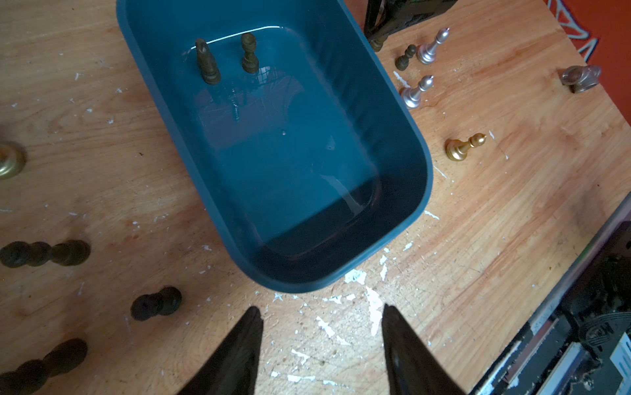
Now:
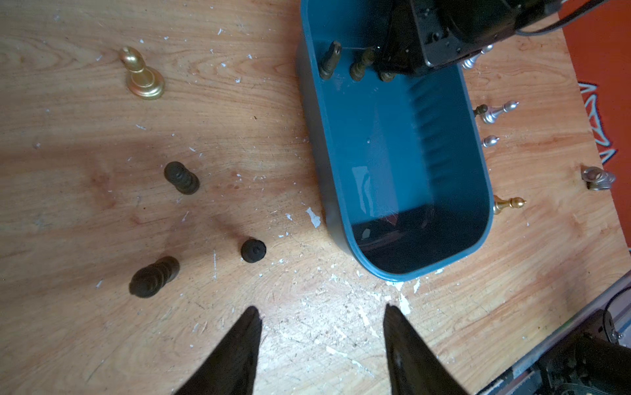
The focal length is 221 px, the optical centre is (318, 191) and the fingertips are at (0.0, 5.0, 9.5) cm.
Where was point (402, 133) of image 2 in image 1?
[323, 111]
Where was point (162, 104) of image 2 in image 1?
[25, 178]
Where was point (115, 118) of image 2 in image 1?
out of view
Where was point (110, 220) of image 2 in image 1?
out of view
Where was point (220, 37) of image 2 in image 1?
[78, 82]
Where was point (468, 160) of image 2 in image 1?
[392, 114]
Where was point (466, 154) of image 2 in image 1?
[388, 109]
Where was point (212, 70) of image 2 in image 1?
[77, 120]
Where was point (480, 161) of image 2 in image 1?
[402, 111]
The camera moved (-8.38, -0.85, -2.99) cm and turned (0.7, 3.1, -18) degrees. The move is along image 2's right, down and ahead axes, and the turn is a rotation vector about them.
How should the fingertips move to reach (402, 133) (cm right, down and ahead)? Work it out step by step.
Match in image 1: (323, 111)
Lens distortion: small
With the camera's turn undone = (323, 111) rotated by (-0.7, -3.1, 18) degrees = (335, 118)
Parallax in x = 335 - 402 = -67 px
Pixels from centre = 335 - 318 = 17 px
Depth = (focal length * move right - pixels from centre * move ahead) / parallax = (221 * (-8.38) - 17 * (-2.99)) / (-67) = (-1851.98 - (-50.83)) / (-67) = -1801.15 / (-67) = 26.9 cm
Right of the camera: about 10.2 cm
Down from the camera: about -6.6 cm
Offset = (right, down, depth) - fingertips = (10.2, -6.6, 26.9) - (0.0, 5.0, 9.5) = (10.2, -11.6, 17.4) cm
Between the fingers? no
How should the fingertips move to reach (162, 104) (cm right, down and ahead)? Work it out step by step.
Match in image 1: (25, 178)
Lens distortion: small
With the camera's turn undone = (25, 178) rotated by (-0.7, -3.1, 18) degrees = (11, 81)
Parallax in x = 11 - 162 = -151 px
Pixels from centre = 11 - 318 = -307 px
Depth = (focal length * move right - pixels from centre * move ahead) / parallax = (221 * (-8.38) - (-307) * (-2.99)) / (-151) = (-1851.98 - 917.93) / (-151) = -2769.91 / (-151) = 18.3 cm
Right of the camera: about -13.0 cm
Down from the camera: about -6.7 cm
Offset = (right, down, depth) - fingertips = (-13.0, -6.7, 18.3) - (0.0, 5.0, 9.5) = (-13.0, -11.7, 8.8) cm
Between the fingers? no
